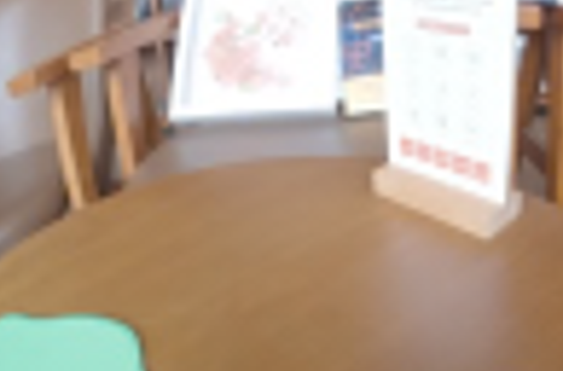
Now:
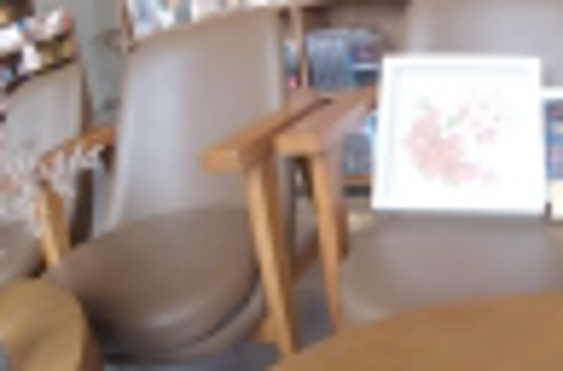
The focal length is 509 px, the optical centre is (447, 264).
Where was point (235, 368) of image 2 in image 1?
hidden
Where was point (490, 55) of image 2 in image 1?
out of view
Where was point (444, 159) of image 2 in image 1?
[240, 66]
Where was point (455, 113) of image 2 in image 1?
[254, 21]
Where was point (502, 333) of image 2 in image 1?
[202, 197]
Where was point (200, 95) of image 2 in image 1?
[36, 36]
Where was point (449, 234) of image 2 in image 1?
[235, 136]
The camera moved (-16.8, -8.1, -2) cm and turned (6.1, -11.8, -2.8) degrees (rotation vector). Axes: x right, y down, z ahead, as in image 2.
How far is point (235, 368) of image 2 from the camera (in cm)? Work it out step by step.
Same point in image 1: hidden, so can't triangulate
Depth by eye ~ 124.0 cm
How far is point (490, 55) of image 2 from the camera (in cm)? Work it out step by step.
Same point in image 1: out of view, so can't triangulate
Depth by eye ~ 91.5 cm
